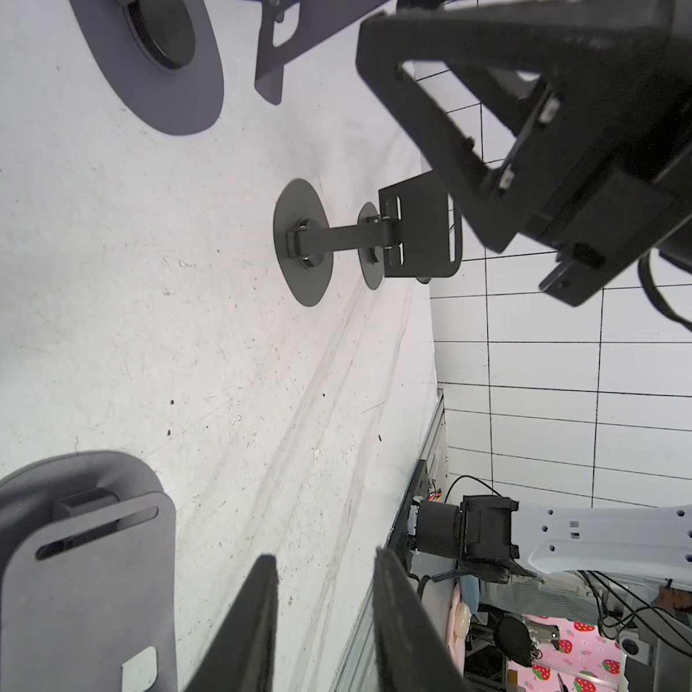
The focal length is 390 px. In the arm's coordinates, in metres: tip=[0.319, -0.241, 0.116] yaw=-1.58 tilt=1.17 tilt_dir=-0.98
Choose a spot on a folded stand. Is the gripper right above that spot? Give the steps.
Folded stand: at (73, 568)
Where the gripper would land: (98, 514)
Offset right in the picture ≈ -0.007 m
Offset up in the picture ≈ -0.013 m
Picture right, in the arm's axes = (cos(yaw), sin(yaw)) = (cos(-1.58), sin(-1.58)) = (-0.009, -1.000)
Picture up, in the arm's axes = (-sin(yaw), cos(yaw)) = (1.000, -0.009)
Move = offset right × picture right + offset up × picture up = -0.007 × (-0.009, -1.000) + (-0.013) × (1.000, -0.009) = (-0.013, 0.007) m
New position = tip + move = (0.319, -0.241) + (-0.013, 0.007) = (0.306, -0.234) m
Length of the move = √((-0.013)² + 0.007²) = 0.015 m
Lined up (within 0.02 m)? 0.015 < 0.02, so yes
